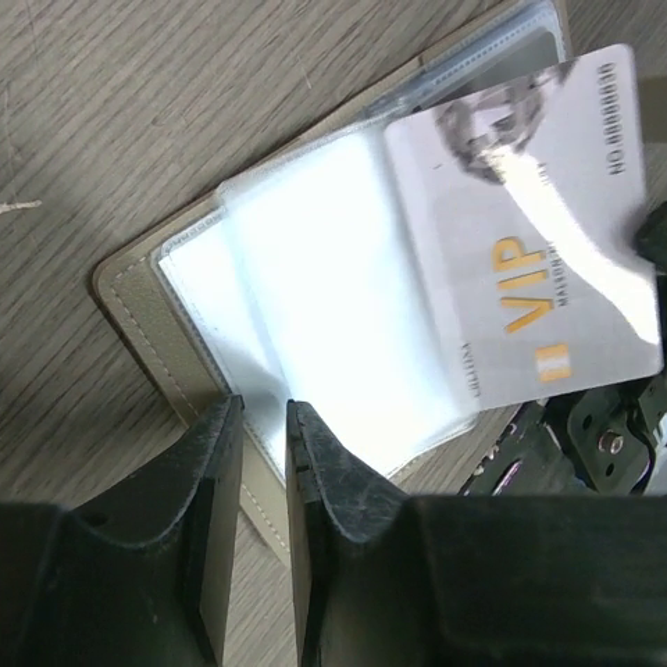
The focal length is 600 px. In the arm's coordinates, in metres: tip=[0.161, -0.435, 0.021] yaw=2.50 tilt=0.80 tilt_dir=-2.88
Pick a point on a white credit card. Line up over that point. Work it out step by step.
White credit card: at (516, 159)
Going straight down, the gripper lands at: (252, 406)
Error right in the picture ≈ 0.055 m
Error up in the picture ≈ 0.061 m
Picture right, in the arm's axes = (cos(yaw), sin(yaw)) = (cos(2.50), sin(2.50)) = (-0.801, 0.598)
Picture up, in the arm's axes = (-sin(yaw), cos(yaw)) = (-0.598, -0.801)
Move = error right × picture right + error up × picture up = 0.055 × (-0.801, 0.598) + 0.061 × (-0.598, -0.801) = (-0.081, -0.016) m
Goal = tip + move = (0.161, -0.435) + (-0.081, -0.016) = (0.080, -0.451) m
Distance to move = √((-0.081)² + (-0.016)²) = 0.083 m
Lined up to begin with (within 0.02 m)? 0.083 ≥ 0.02, so no
